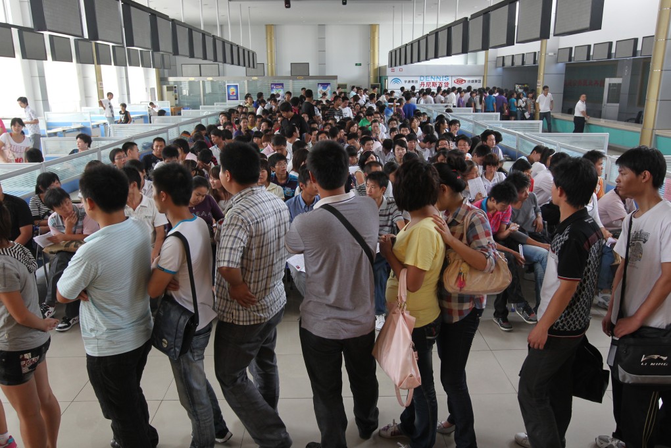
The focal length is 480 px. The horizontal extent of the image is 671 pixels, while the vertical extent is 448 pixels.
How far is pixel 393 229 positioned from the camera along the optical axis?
4.13m

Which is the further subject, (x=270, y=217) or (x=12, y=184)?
(x=12, y=184)

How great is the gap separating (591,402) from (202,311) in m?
2.53

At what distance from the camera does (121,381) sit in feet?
7.33

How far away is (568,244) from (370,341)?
1000 mm

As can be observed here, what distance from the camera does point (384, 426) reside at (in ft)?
9.20

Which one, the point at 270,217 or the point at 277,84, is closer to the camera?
the point at 270,217

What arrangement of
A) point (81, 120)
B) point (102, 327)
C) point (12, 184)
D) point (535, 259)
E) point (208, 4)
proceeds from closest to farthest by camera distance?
point (102, 327), point (535, 259), point (12, 184), point (81, 120), point (208, 4)

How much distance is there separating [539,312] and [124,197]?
201 centimetres

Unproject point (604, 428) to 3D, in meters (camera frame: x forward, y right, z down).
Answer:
(2.87, 1.59, 1.21)

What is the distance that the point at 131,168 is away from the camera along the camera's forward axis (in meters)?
3.88

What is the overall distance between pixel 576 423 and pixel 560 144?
187 inches

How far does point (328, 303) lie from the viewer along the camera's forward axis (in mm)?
2225

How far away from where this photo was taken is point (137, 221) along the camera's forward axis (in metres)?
2.26

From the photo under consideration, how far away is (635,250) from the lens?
2.30 metres

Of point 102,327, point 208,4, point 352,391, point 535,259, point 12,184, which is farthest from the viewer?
point 208,4

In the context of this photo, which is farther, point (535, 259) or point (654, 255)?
point (535, 259)

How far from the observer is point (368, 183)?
3953 millimetres

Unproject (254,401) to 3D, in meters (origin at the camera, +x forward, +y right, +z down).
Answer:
(2.48, -0.41, 0.91)

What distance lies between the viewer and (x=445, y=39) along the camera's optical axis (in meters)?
9.31

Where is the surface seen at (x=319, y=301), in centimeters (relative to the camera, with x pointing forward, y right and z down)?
(226, -7, 36)

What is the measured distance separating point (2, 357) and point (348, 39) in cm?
3052

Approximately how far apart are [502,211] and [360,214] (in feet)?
7.69
